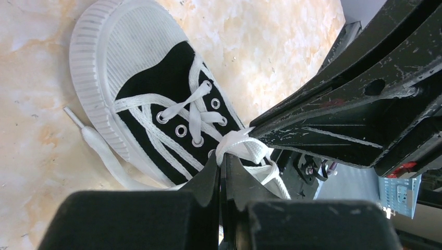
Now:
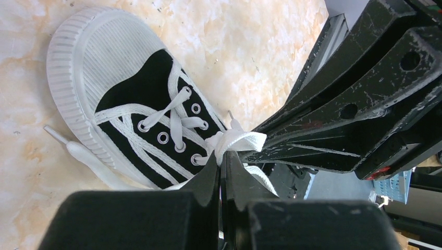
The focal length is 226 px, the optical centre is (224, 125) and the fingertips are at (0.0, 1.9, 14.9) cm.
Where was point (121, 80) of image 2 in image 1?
[143, 69]
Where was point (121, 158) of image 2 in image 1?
[137, 148]
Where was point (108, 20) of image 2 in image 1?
[134, 7]
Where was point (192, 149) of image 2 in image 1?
[210, 144]
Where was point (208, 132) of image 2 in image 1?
[227, 128]
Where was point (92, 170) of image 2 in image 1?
[102, 160]
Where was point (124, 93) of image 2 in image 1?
[145, 82]
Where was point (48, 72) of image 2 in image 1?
[71, 55]
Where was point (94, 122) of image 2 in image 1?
[113, 110]
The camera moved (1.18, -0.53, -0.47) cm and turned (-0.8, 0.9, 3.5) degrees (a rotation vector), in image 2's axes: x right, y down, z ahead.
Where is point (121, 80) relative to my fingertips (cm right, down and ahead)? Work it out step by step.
Match in image 1: (143, 69)
Lens distortion: small
Without the rotation = (143, 69) rotated by (0.8, -0.9, -3.5) degrees = (135, 71)
Shift in x = 135 − 121 = 14 px
Pixels from centre = 135 − 224 = -89 px
Depth = (focal length × move right − pixels from centre × move ahead) ÷ shift = (226 × 1.18 − (-89) × (-0.47)) ÷ 14 = (266.68 − 41.83) ÷ 14 = 224.85 ÷ 14 = 16.1 cm
Right of the camera = (x − centre x) × depth ÷ focal length = (121 − 224) × 16.1 ÷ 226 = -7.3 cm
Down from the camera = (y − centre y) × depth ÷ focal length = (80 − 125) × 16.1 ÷ 226 = -3.2 cm
Offset = (right, down, depth) − fingertips = (-7.3, -3.2, 16.1) − (0.0, 1.9, 14.9) = (-7.3, -5.1, 1.2) cm
Between the fingers? no
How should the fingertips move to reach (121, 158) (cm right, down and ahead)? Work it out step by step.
Match in image 1: (137, 148)
Lens distortion: small
Without the rotation = (137, 148) rotated by (0.8, -0.9, -3.5) degrees = (135, 150)
Shift in x = 135 − 121 = 14 px
Pixels from centre = 135 − 224 = -89 px
Depth = (focal length × move right − pixels from centre × move ahead) ÷ shift = (226 × 1.18 − (-89) × (-0.47)) ÷ 14 = (266.68 − 41.83) ÷ 14 = 224.85 ÷ 14 = 16.1 cm
Right of the camera = (x − centre x) × depth ÷ focal length = (121 − 224) × 16.1 ÷ 226 = -7.3 cm
Down from the camera = (y − centre y) × depth ÷ focal length = (158 − 125) × 16.1 ÷ 226 = 2.4 cm
Offset = (right, down, depth) − fingertips = (-7.3, 2.4, 16.1) − (0.0, 1.9, 14.9) = (-7.3, 0.5, 1.2) cm
Between the fingers? no
